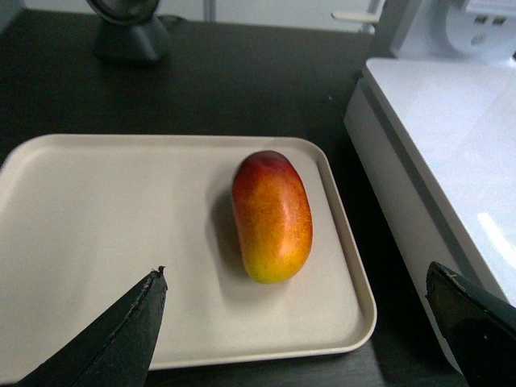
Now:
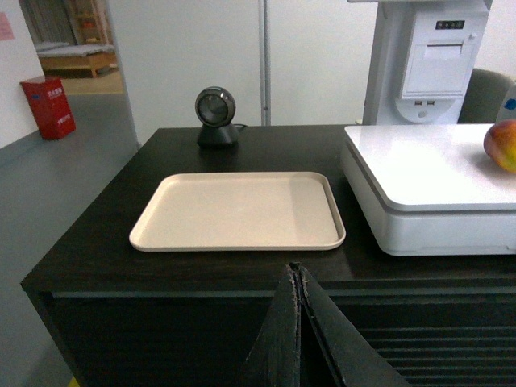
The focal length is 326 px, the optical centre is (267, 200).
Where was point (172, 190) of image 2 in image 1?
[38, 172]
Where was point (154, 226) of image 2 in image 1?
out of view
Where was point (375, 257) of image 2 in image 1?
[427, 365]
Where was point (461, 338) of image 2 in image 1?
out of view
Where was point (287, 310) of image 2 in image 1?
on the gripper
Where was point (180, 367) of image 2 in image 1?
out of view
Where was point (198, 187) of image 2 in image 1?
[91, 165]
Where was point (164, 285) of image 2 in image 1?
out of view
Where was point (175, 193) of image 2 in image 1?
[42, 179]
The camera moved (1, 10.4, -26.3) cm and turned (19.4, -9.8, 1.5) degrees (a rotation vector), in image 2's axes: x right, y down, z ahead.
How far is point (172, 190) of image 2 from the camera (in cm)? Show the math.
In image 1: (38, 172)
Lens distortion: small
Corrected for the turn = (38, 172) rotated by (-19.4, 9.8, -1.5) degrees = (109, 287)
Shift in y = 287 - 190 = 97 px
Pixels from centre = 287 - 200 = 87 px
Depth = (focal length * move down - pixels from centre * move ahead) / shift = (326 * 10.4 - 87 * (-26.3)) / 97 = (3390.4 - (-2288.1)) / 97 = 5678.5 / 97 = 58.5 cm
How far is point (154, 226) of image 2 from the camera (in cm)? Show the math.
In image 1: out of view, so can't triangulate
Depth: about 48.8 cm
